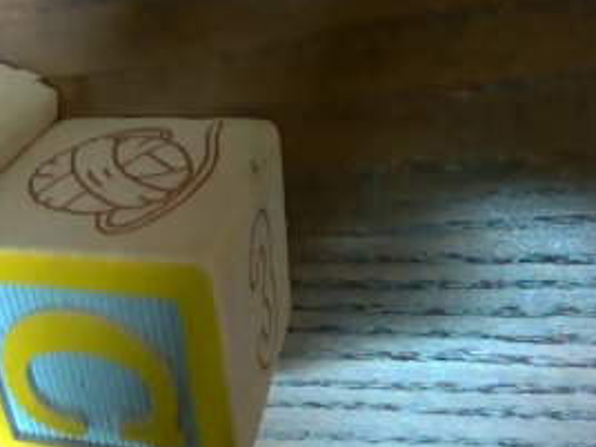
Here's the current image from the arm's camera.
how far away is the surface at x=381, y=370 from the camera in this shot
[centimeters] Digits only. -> 10.3
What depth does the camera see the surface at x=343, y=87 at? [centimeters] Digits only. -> 8.2
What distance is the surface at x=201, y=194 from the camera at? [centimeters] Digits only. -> 7.2
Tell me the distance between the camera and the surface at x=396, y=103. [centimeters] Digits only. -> 8.2
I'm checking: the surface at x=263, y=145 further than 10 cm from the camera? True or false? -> false
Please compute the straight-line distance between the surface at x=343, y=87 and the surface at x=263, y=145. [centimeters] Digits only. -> 1.1
